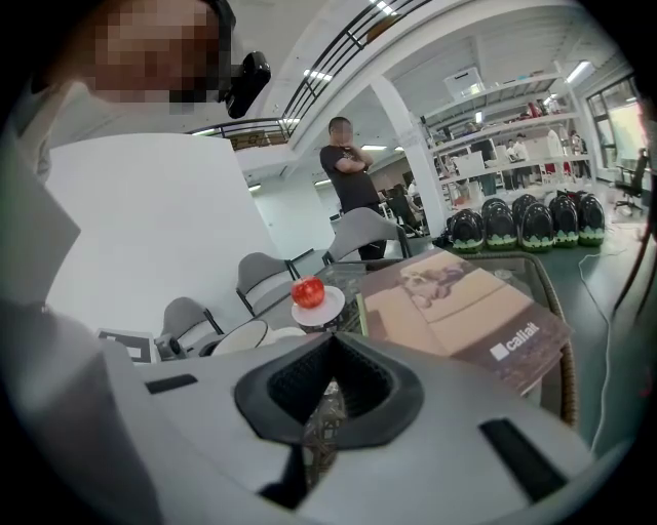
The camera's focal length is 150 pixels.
In the depth comparison of the point at 263,251 and the person near 352,175, the closer one is the person near 352,175.
Out of the point at 300,169 and the point at 213,207, the one further from the camera is the point at 300,169.
Between the point at 276,171 and the point at 228,281, the one closer to the camera is the point at 228,281.
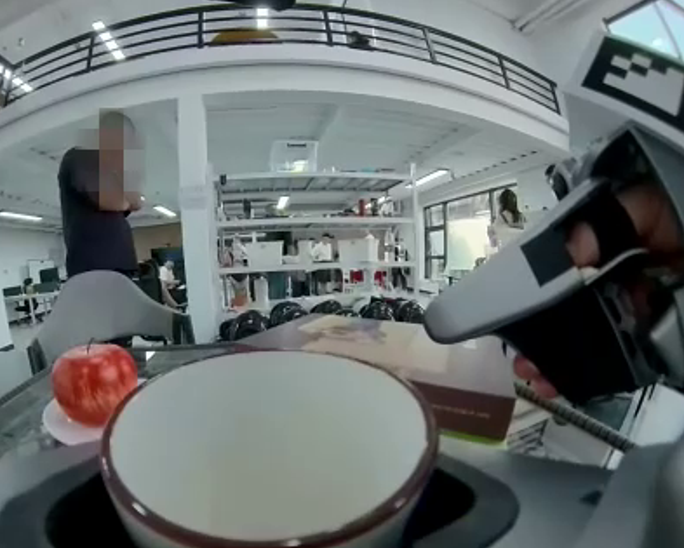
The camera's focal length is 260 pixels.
In the depth comparison of the point at 476,112 and the point at 214,106, the closer one is the point at 214,106.
